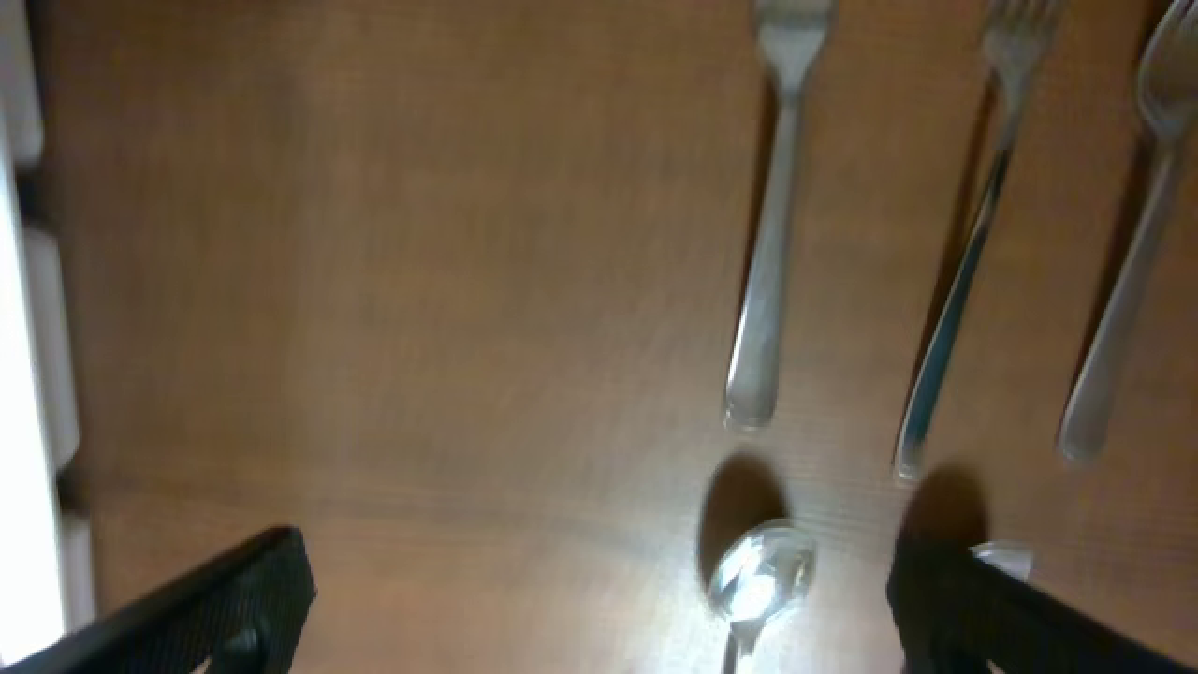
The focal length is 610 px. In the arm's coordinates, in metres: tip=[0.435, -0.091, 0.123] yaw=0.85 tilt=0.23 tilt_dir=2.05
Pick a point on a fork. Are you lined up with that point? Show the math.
Fork: pixel (1021, 45)
Where the gripper would land: (565, 355)
Gap right in the picture ~ 0.155 m
Gap up in the picture ~ 0.108 m
Picture right, in the arm's axes = (cos(yaw), sin(yaw)) = (cos(0.85), sin(0.85)) = (0.660, 0.751)
Picture up, in the arm's axes = (-sin(yaw), cos(yaw)) = (-0.751, 0.660)
Move = gap right * picture right + gap up * picture up = 0.155 * (0.660, 0.751) + 0.108 * (-0.751, 0.660) = (0.021, 0.188) m
Goal = tip + move = (0.435, -0.091) + (0.021, 0.188) = (0.456, 0.097) m
Length of the move = sqrt(0.021**2 + 0.188**2) = 0.189 m
Lined up (within 0.02 m)? 0.189 >= 0.02, so no
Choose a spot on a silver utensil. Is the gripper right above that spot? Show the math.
Silver utensil: pixel (1167, 83)
Where the gripper would land: (565, 355)
Gap right in the picture ~ 0.208 m
Gap up in the picture ~ 0.096 m
Picture right, in the arm's axes = (cos(yaw), sin(yaw)) = (cos(0.85), sin(0.85)) = (0.660, 0.751)
Picture up, in the arm's axes = (-sin(yaw), cos(yaw)) = (-0.751, 0.660)
Move = gap right * picture right + gap up * picture up = 0.208 * (0.660, 0.751) + 0.096 * (-0.751, 0.660) = (0.065, 0.220) m
Goal = tip + move = (0.435, -0.091) + (0.065, 0.220) = (0.500, 0.129) m
Length of the move = sqrt(0.065**2 + 0.220**2) = 0.229 m
Lined up (within 0.02 m)? 0.229 >= 0.02, so no
